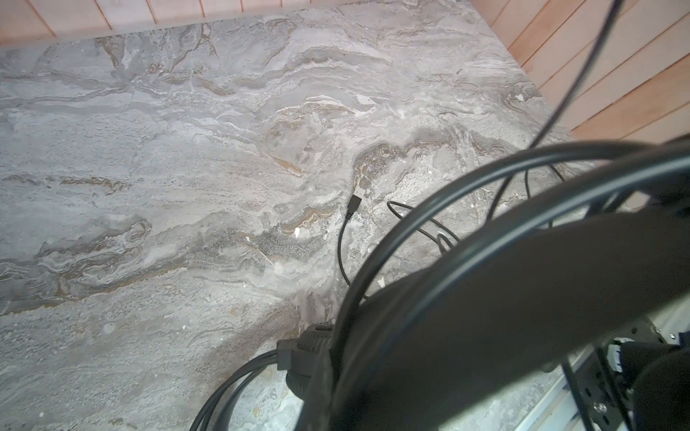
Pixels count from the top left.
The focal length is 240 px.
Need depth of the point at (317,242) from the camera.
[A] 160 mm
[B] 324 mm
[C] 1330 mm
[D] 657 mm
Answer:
[B]
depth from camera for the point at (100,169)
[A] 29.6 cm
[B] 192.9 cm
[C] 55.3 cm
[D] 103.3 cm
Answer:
[A]
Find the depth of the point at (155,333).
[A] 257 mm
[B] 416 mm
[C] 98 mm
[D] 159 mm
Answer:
[A]
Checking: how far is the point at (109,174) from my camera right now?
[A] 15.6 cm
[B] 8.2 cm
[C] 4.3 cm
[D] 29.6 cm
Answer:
[D]
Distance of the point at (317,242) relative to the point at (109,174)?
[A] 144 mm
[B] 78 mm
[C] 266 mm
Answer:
[C]
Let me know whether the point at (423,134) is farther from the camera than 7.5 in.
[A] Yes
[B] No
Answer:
[A]
